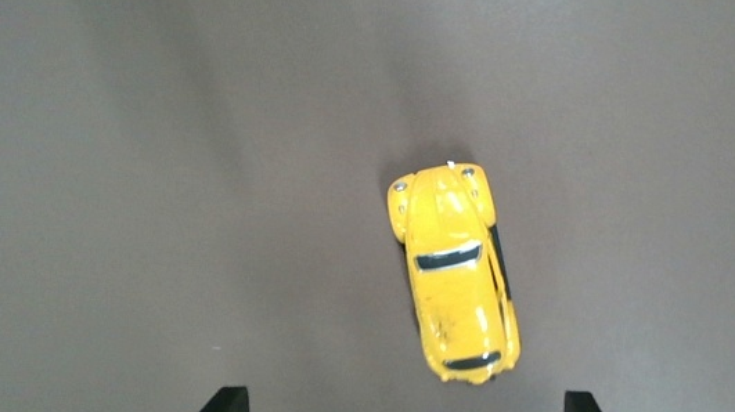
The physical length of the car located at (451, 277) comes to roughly 10.4 centimetres.
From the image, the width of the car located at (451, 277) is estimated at 4.3 centimetres.
